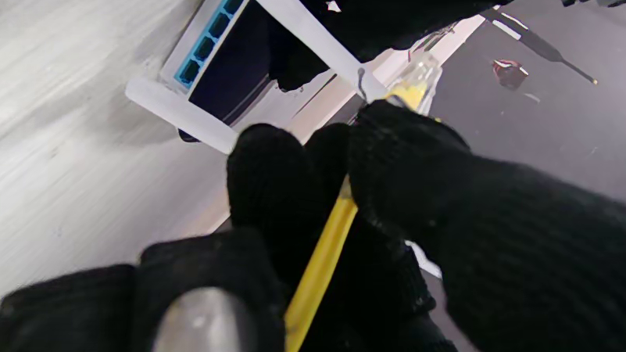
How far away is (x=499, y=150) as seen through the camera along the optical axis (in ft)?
2.04

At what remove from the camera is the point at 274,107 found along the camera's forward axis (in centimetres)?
45.6

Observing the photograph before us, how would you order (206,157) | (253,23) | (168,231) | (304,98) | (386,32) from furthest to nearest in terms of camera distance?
(304,98)
(168,231)
(206,157)
(253,23)
(386,32)

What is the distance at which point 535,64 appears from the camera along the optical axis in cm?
72.1

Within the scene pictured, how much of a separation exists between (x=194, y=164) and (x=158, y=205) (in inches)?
1.72

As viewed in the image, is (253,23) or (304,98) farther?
(304,98)

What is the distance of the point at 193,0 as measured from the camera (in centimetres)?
22.0

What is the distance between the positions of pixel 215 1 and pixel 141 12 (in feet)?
0.16

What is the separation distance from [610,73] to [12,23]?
0.89 metres

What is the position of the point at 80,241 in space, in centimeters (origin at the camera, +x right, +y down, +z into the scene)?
(-15.2, 4.3, 29.0)

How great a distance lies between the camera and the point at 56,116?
0.20m

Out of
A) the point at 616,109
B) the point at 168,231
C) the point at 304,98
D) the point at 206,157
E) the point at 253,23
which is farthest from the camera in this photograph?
the point at 616,109

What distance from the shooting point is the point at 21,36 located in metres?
0.15

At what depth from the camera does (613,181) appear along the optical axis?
62.8cm

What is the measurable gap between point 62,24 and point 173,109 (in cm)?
7.8

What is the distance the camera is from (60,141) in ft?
0.68

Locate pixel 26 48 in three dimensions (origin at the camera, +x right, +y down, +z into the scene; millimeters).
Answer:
(-103, -46, 159)

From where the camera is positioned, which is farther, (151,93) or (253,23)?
(253,23)

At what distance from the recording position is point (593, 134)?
2.182 feet

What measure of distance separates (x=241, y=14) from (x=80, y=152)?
111mm

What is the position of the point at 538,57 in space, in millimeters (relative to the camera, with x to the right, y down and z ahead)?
(404, -211, 732)

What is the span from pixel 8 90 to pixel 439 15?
187 millimetres

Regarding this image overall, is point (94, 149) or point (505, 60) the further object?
point (505, 60)
